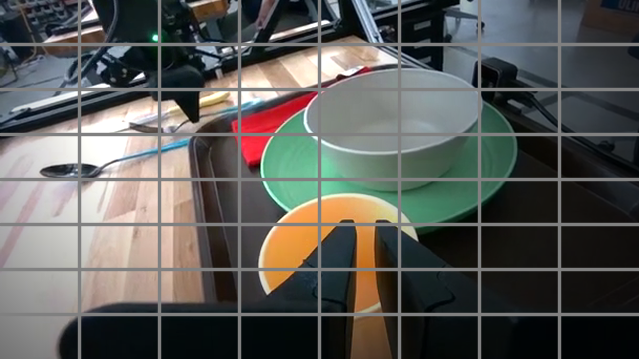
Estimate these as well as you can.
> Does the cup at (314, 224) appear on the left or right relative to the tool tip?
left
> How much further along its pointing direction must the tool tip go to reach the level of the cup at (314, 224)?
0.099 m
